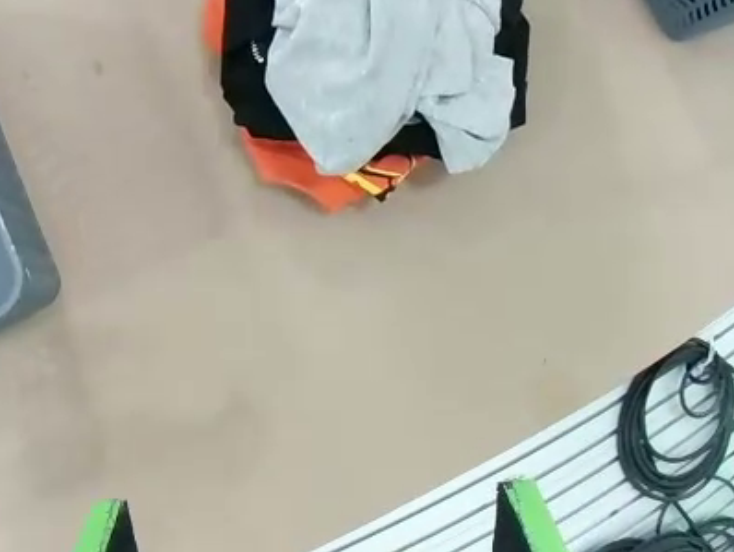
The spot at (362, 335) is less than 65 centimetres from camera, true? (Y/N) Y
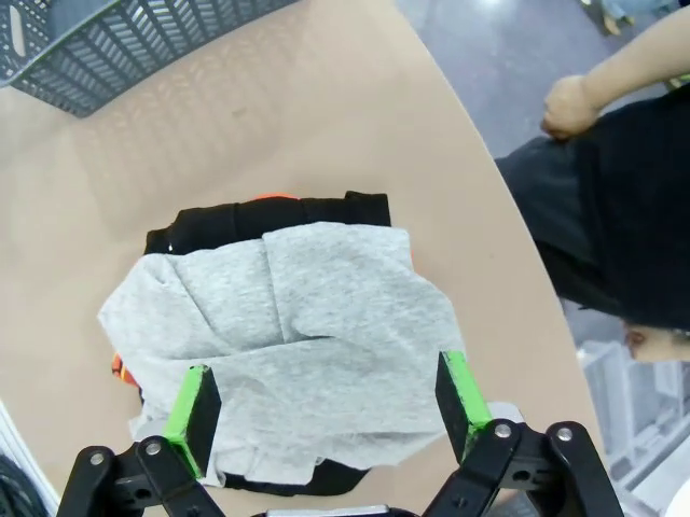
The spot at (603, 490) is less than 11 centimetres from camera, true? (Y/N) Y
